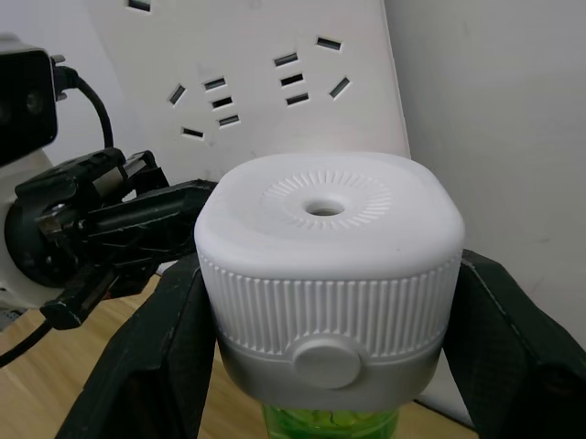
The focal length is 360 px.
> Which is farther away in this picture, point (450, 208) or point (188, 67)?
point (188, 67)
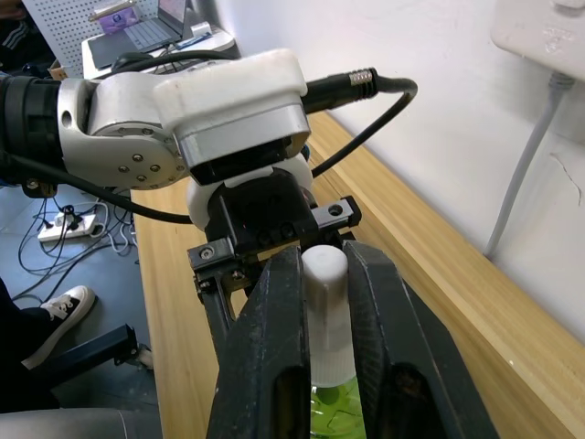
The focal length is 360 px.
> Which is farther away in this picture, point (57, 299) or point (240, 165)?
point (57, 299)
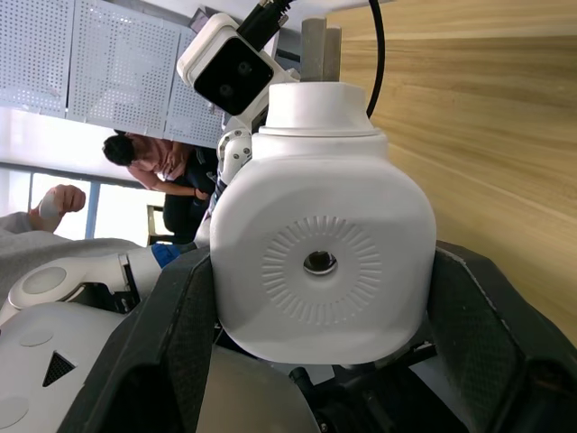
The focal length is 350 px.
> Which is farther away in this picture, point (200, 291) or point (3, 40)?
point (3, 40)
